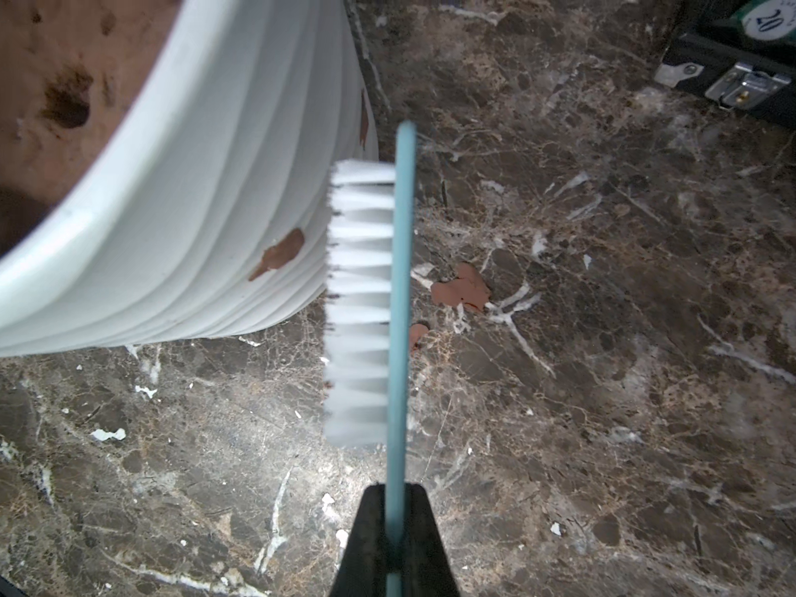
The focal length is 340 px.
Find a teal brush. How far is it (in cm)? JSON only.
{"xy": [362, 210], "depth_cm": 7.5}
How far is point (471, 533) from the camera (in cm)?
21.7
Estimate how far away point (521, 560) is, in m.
0.212
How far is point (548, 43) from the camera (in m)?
0.224
